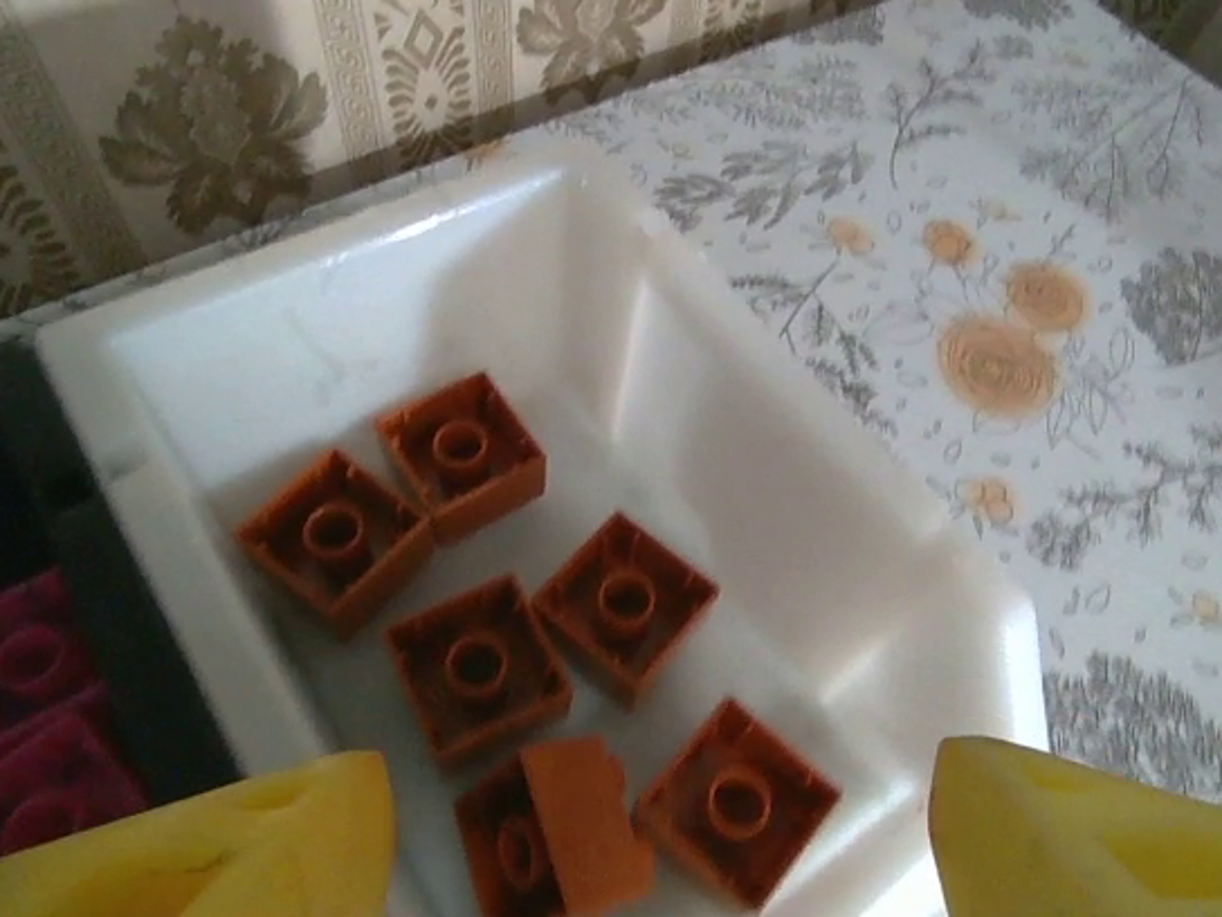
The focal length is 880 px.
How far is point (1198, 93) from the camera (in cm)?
38.2
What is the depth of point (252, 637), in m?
0.134
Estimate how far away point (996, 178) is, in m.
0.335
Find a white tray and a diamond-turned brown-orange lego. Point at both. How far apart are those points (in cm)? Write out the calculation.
White tray: pixel (865, 630), depth ≈ 17.7 cm
Diamond-turned brown-orange lego: pixel (740, 803), depth ≈ 18.1 cm
Offset in the image plane ≈ 4.4 cm
Depth offset = 18.1 - 17.7 = 0.4 cm
Straight-line distance = √(offset in the image plane² + depth offset²) = √(4.4² + 0.4²) = 4.4 cm
